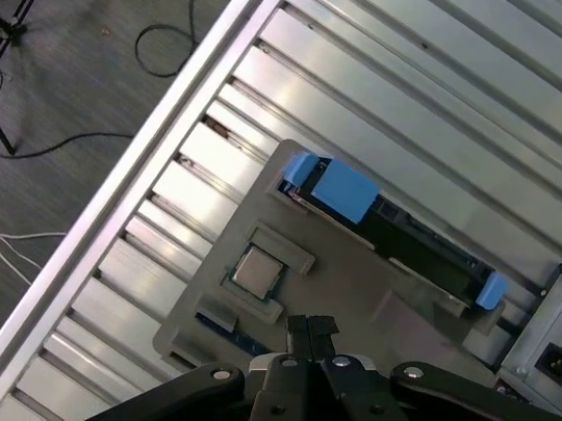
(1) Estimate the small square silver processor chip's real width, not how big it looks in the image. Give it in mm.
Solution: Best guess: 33 mm.
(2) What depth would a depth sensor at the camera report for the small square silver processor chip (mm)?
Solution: I'd say 331 mm.
